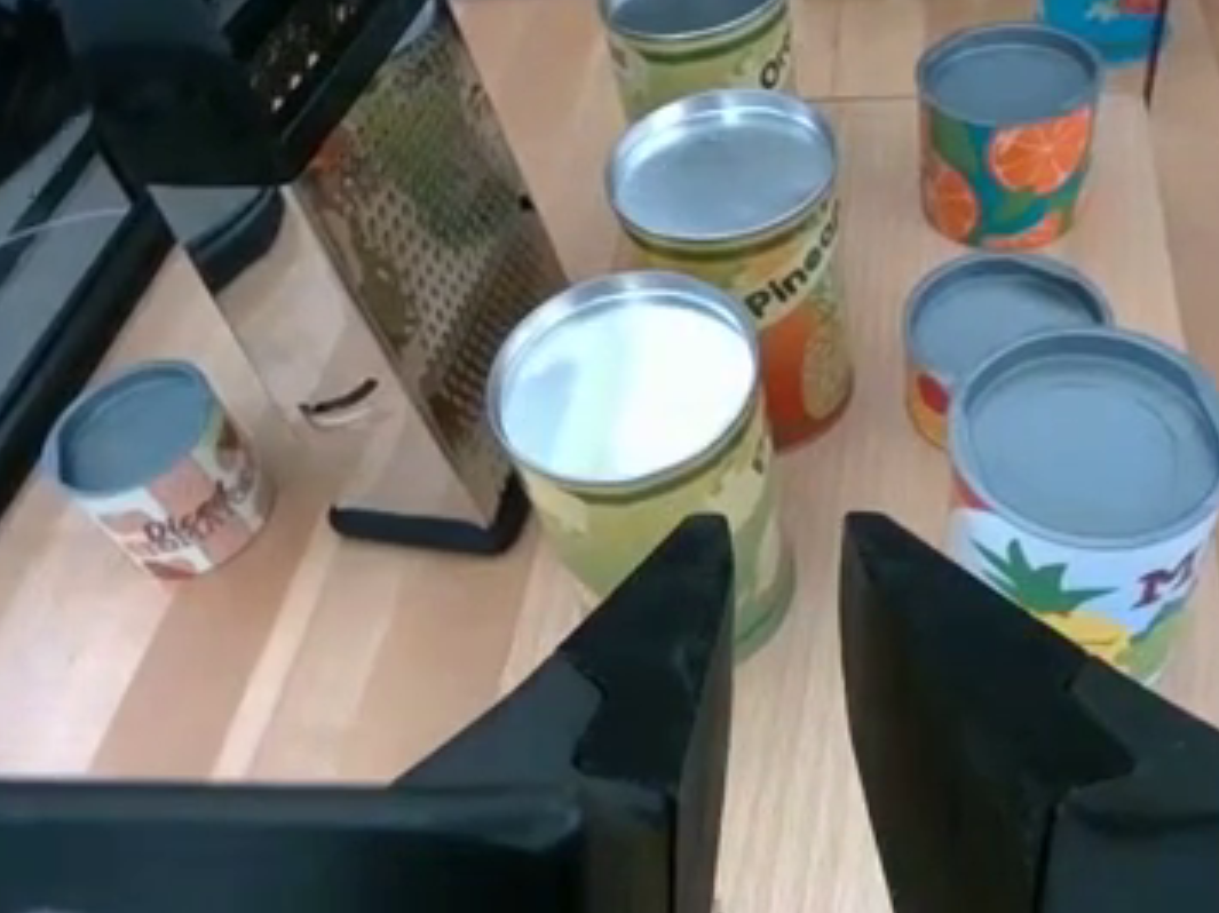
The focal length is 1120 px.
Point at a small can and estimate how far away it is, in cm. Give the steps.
Location: (722, 163)
Opposite edges: (670, 103), (847, 343)
Size in pixels = sqrt((847 - 670)^2 + (343 - 103)^2) = 298 px
True size ≈ 9.2 cm
Distance from the camera = focal length * true size / size in pixels = 1120 * 9.2 / 298 = 34.6 cm
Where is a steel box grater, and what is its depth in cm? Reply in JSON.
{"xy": [297, 121], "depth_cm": 29.7}
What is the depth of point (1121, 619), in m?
0.256
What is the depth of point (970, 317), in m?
0.362
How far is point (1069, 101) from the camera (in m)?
0.380
